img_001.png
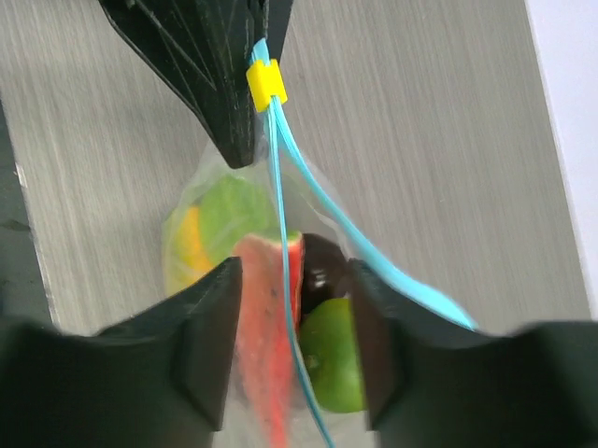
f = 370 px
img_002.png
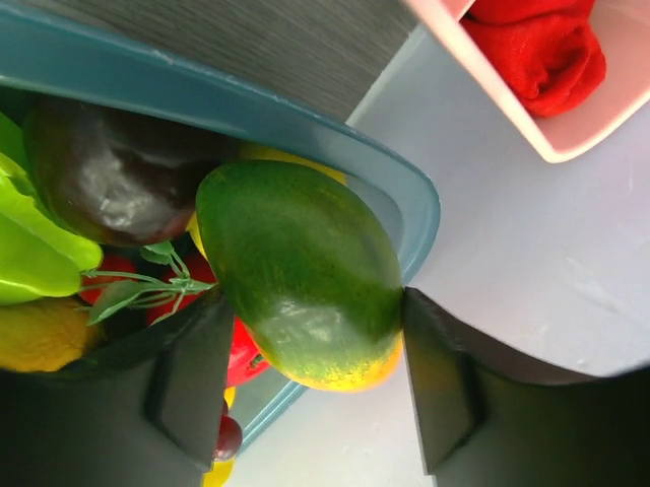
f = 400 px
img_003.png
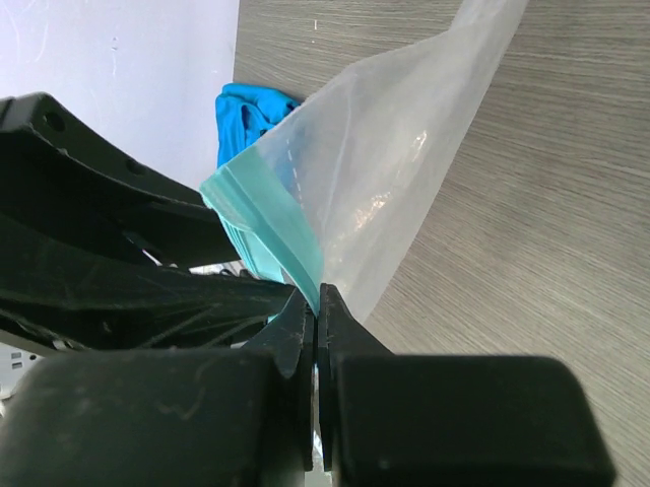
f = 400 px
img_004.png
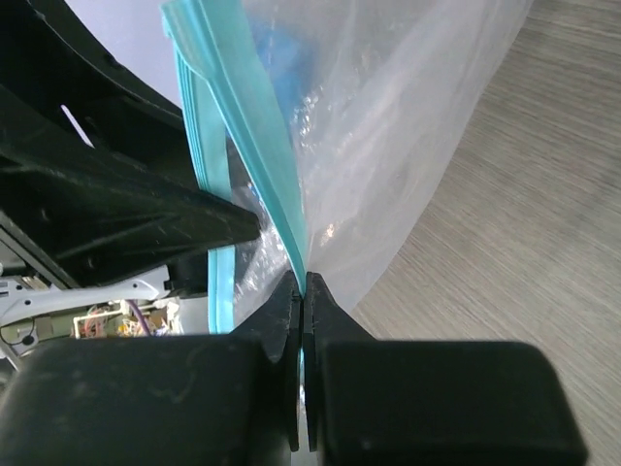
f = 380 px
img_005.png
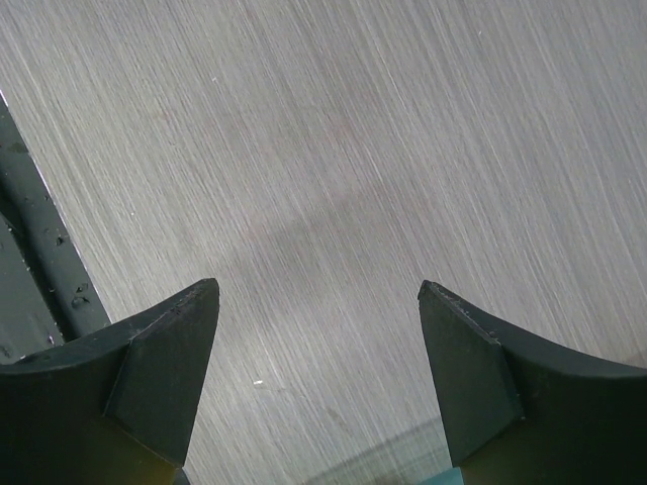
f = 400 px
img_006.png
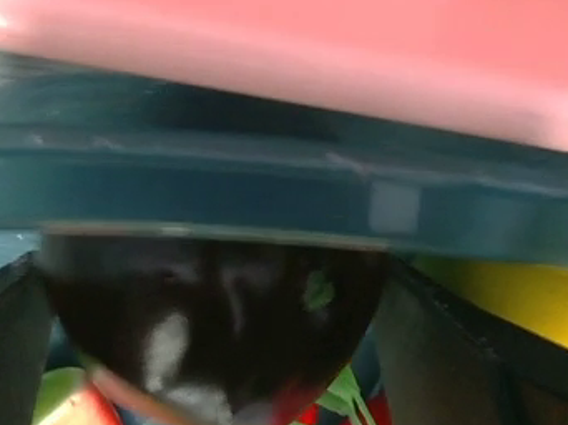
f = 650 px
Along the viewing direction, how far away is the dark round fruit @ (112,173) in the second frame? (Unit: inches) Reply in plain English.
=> It's roughly 4.4 inches from the lens.
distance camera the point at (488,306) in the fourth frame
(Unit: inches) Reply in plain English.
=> 11.6 inches, roughly.
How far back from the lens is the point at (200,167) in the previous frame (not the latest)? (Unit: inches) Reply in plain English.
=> The depth is 14.3 inches.
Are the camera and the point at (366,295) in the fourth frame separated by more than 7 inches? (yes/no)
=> Yes.
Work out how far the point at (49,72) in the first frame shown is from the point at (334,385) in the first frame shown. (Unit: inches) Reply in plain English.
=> Looks like 13.3 inches.
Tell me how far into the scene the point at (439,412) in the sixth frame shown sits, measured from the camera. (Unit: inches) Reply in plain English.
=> Its depth is about 4.2 inches.
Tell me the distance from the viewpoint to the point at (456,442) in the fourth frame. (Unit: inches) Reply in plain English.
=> 1.2 inches or so.
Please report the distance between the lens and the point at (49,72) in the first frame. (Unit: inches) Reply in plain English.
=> Roughly 12.1 inches.
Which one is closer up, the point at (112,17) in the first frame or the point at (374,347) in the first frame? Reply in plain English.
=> The point at (374,347) in the first frame, I think.
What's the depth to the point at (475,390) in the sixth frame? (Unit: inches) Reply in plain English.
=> Close to 3.6 inches.
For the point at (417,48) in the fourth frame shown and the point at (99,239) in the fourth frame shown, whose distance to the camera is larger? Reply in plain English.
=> the point at (417,48) in the fourth frame shown
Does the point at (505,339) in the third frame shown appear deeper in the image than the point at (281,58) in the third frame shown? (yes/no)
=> No.
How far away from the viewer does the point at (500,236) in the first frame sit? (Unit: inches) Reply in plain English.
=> Maybe 19.8 inches.
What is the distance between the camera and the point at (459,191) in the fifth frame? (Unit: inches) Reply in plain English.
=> Depth: 15.5 inches.
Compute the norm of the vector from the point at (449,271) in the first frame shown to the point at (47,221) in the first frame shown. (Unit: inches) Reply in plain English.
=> About 17.1 inches.
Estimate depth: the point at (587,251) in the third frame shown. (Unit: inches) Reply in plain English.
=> It's roughly 9.3 inches from the lens.
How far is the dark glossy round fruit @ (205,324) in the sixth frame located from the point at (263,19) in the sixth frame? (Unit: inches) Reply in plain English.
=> Roughly 2.3 inches.
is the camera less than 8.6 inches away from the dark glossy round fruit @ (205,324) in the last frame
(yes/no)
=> Yes.
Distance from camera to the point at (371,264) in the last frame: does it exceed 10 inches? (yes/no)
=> No.
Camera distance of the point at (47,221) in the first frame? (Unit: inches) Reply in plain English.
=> I'd estimate 11.8 inches.
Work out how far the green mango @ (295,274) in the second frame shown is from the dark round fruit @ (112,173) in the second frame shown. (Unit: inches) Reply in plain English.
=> Roughly 2.3 inches in a straight line.
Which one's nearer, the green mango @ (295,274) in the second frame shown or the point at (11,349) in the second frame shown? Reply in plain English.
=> The green mango @ (295,274) in the second frame shown, it seems.
